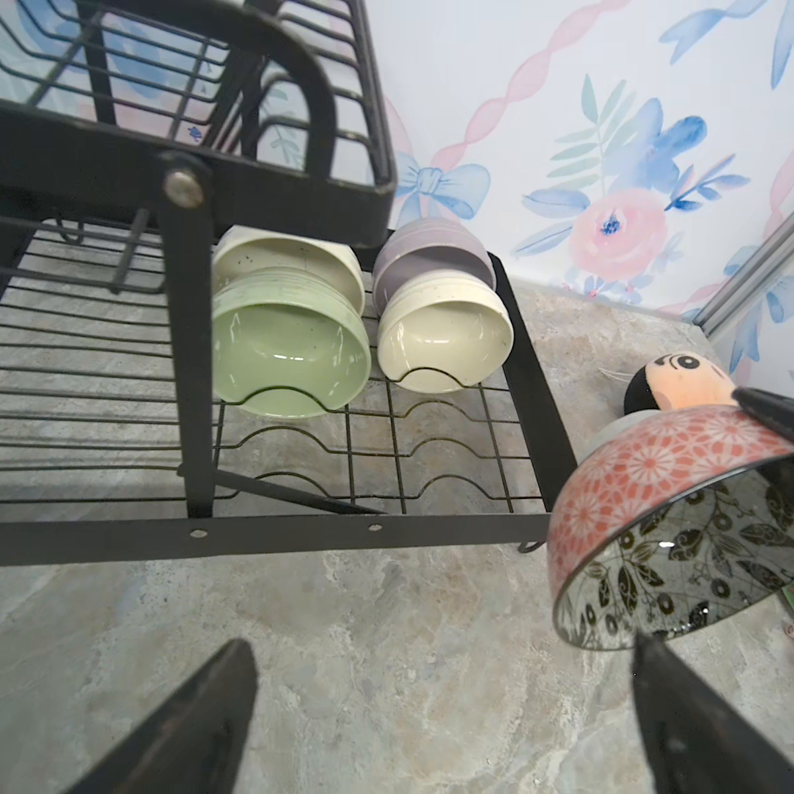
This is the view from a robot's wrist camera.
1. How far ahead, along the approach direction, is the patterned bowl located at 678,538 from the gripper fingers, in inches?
3.9 inches
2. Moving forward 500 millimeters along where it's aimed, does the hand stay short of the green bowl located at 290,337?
No
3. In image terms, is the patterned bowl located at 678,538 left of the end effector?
No
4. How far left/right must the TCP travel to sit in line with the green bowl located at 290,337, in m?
0.116 meters to the left
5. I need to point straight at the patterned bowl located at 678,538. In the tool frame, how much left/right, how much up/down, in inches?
4.3 inches to the right, 2.4 inches down
